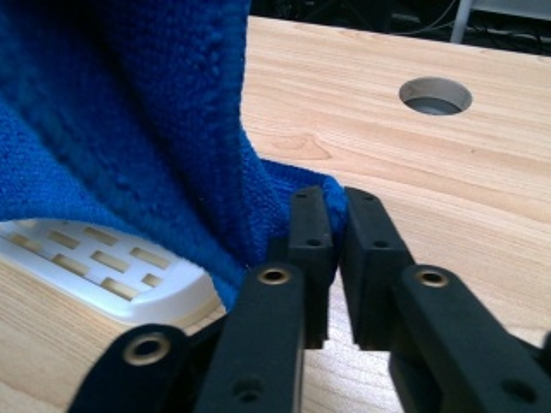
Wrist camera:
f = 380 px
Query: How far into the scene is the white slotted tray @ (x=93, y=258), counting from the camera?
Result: 17.5 cm
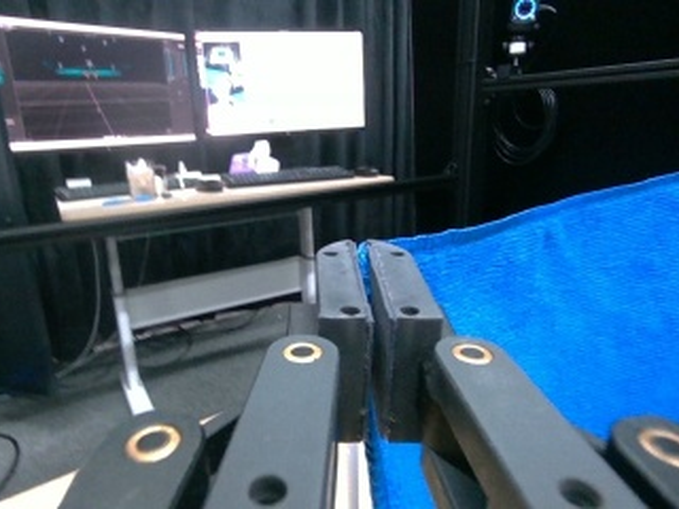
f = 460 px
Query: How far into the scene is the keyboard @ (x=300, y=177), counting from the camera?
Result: 150.5 cm
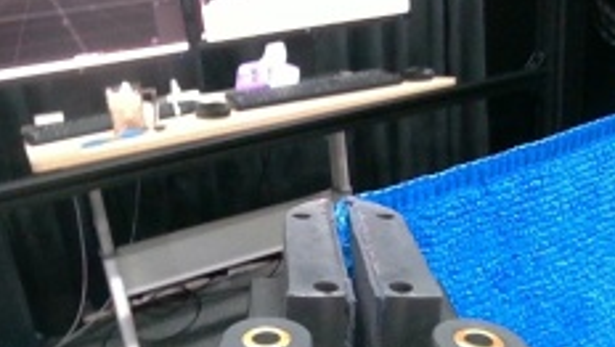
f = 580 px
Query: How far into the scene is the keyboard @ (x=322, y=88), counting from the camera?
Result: 145.7 cm
